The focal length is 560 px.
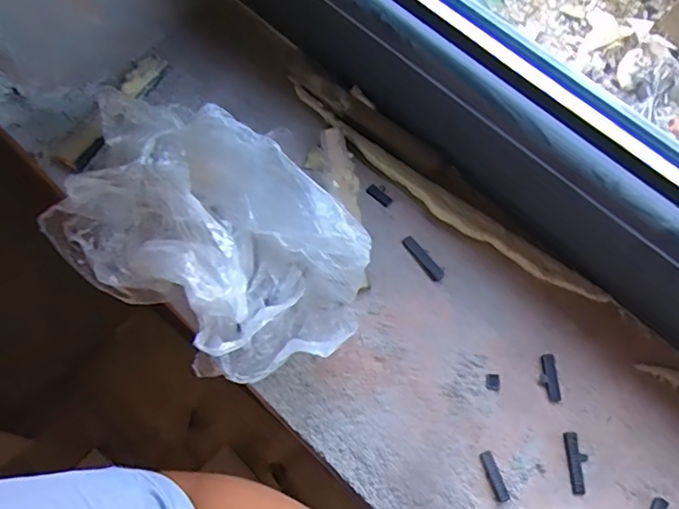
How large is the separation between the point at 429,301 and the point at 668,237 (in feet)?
0.536

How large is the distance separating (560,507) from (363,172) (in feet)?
0.927

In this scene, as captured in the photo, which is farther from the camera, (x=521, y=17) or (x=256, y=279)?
(x=521, y=17)

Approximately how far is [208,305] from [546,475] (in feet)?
0.837

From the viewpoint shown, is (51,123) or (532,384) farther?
(51,123)

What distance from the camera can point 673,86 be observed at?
2436 millimetres

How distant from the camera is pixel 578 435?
0.382 meters

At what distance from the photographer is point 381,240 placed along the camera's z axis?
1.430 ft

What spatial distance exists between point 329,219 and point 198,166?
107 mm

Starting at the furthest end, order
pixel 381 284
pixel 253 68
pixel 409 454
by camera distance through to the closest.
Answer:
1. pixel 253 68
2. pixel 381 284
3. pixel 409 454

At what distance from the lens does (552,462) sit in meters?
0.379

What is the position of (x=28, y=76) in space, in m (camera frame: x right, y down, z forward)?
(-0.234, -0.134, 0.422)

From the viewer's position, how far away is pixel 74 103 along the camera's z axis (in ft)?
1.617

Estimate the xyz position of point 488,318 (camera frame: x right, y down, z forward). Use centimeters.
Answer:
(11.1, 4.7, 41.2)

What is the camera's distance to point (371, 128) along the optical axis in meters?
0.453

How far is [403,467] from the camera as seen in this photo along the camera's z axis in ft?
1.244

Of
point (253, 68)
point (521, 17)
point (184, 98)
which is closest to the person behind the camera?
point (184, 98)

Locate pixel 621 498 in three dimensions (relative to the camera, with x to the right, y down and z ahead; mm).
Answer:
(191, 165, 372)

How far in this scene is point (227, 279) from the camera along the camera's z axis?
33.5cm

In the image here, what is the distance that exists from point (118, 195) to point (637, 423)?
15.99 inches

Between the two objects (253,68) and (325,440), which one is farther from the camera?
(253,68)

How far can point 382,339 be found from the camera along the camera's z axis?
410 mm

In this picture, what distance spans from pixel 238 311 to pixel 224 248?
0.038 metres
